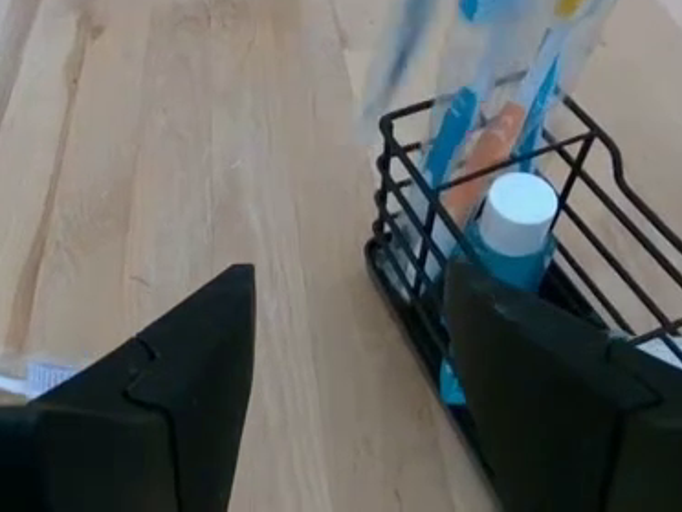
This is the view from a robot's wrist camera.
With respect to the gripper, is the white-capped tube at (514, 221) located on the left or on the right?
right
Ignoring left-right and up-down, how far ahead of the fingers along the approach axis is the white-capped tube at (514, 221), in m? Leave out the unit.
0.082
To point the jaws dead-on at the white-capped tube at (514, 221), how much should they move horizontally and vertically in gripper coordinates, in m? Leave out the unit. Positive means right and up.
0.062, -0.024
